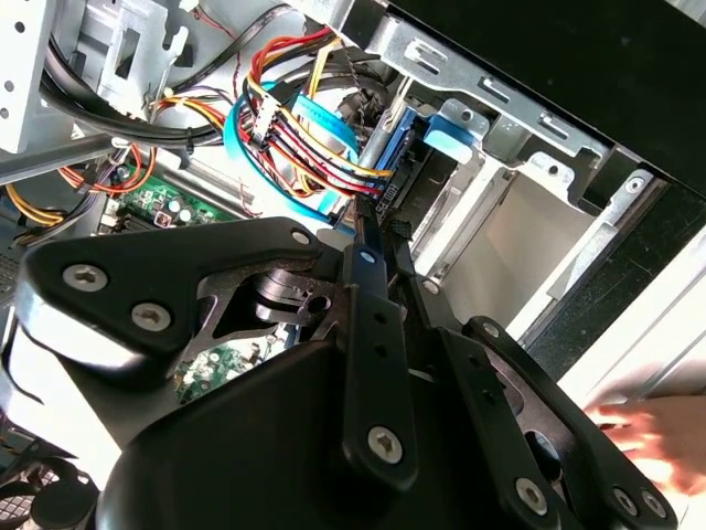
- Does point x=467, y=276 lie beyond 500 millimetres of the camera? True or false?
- False
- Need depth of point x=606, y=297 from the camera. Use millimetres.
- 154 millimetres
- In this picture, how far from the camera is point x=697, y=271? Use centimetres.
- 33.3 centimetres
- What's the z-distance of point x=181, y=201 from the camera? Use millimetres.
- 322 millimetres
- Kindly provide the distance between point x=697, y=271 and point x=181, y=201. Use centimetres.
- 39.7 centimetres
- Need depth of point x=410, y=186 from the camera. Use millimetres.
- 166 millimetres
